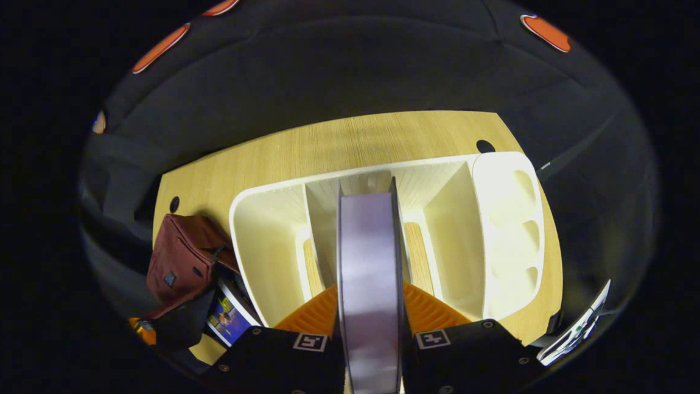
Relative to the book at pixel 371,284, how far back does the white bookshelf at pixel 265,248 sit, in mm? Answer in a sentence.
I'd say 127 mm.
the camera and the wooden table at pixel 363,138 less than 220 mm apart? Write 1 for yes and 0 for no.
0
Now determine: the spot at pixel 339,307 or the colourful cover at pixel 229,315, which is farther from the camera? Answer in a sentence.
The colourful cover at pixel 229,315 is the more distant one.
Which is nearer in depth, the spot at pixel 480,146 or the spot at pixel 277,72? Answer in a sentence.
The nearer one is the spot at pixel 277,72.
